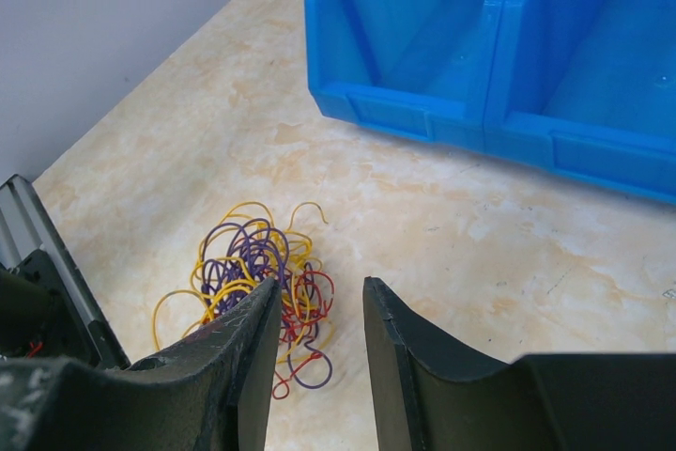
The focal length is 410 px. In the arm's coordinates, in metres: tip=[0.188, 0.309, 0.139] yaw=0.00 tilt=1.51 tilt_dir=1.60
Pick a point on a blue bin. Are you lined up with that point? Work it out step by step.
Blue bin: at (578, 88)
Spot straight below the gripper: (402, 379)
Offset right in the picture ≈ 0.159 m
Offset up in the picture ≈ 0.192 m
Picture right, in the arm's axes = (cos(yaw), sin(yaw)) = (cos(0.00), sin(0.00)) = (1.000, 0.000)
Picture up, in the arm's axes = (-sin(yaw), cos(yaw)) = (0.000, 1.000)
Move = offset right · picture right + offset up · picture up = 0.159 · (1.000, 0.000) + 0.192 · (0.000, 1.000) = (0.159, 0.192) m
New position = tip + move = (0.188, 0.309) + (0.159, 0.192) = (0.347, 0.501) m
Distance to move = √(0.159² + 0.192²) = 0.249 m
Lined up (within 0.02 m)? 0.249 ≥ 0.02, so no
